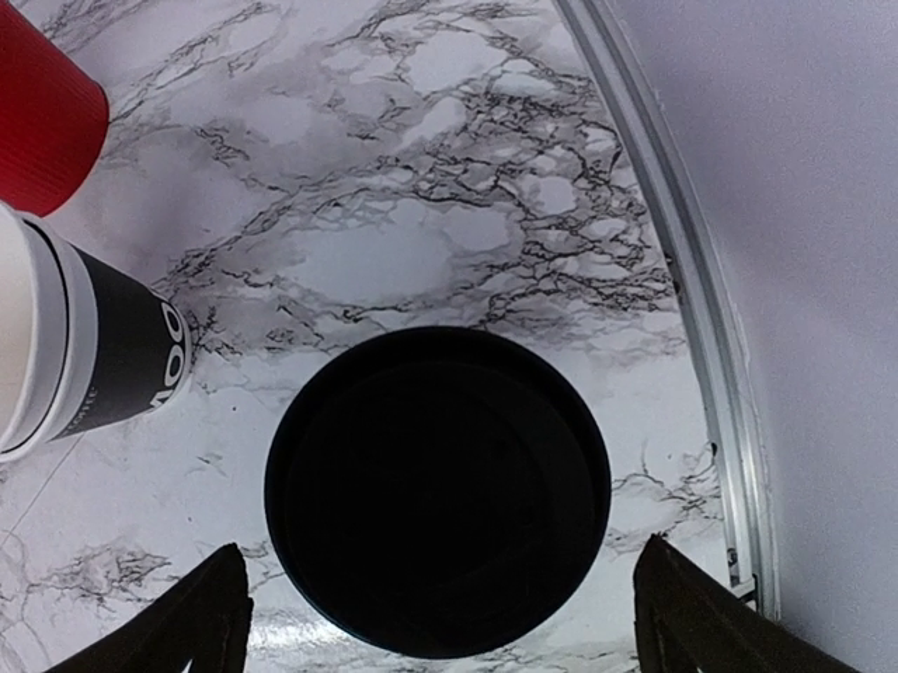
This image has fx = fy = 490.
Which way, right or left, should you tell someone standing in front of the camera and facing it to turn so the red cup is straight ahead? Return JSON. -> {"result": "right"}
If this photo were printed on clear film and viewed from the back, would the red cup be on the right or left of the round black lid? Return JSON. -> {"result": "right"}
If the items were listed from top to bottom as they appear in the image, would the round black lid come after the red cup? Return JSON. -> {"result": "yes"}
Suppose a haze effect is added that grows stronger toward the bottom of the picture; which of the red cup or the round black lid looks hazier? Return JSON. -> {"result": "the round black lid"}
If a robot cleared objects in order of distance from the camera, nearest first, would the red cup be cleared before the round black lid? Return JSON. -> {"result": "no"}
